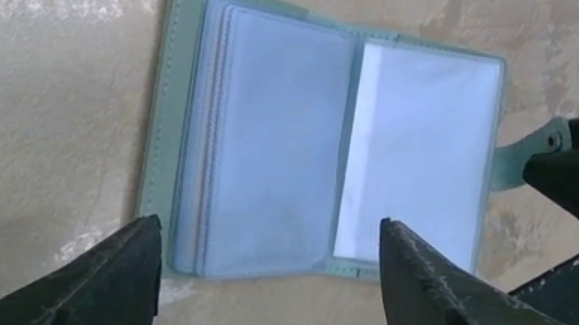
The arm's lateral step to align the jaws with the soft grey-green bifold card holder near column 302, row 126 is 0.9cm right.
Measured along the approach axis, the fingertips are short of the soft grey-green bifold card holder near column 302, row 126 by 6.6cm.
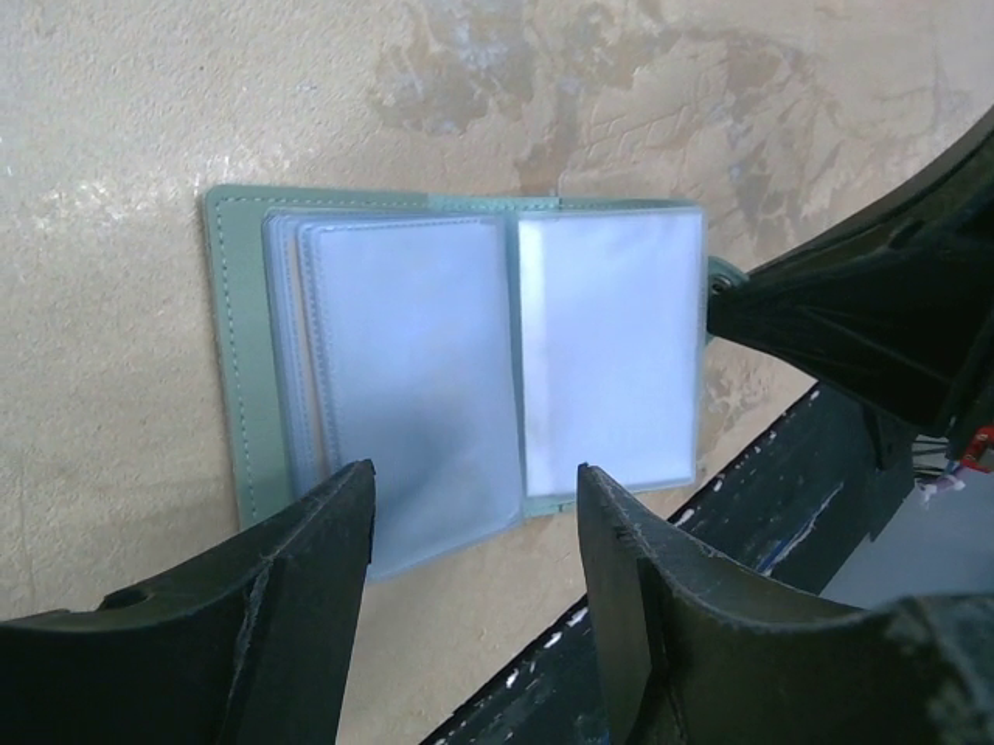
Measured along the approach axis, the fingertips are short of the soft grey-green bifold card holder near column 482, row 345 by 4.1cm.
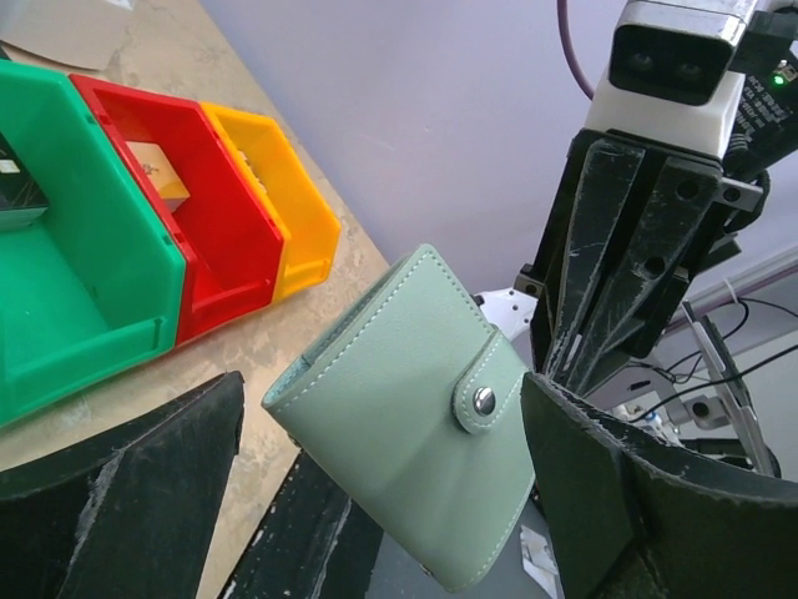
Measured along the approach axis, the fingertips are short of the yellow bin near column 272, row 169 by 38.4cm.
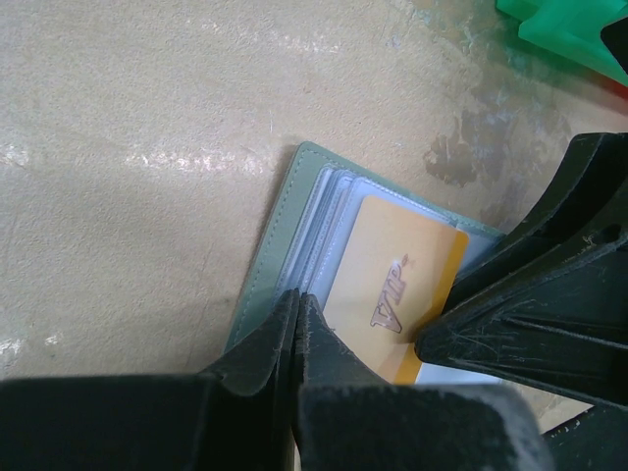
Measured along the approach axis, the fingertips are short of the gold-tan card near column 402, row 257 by 2.1cm.
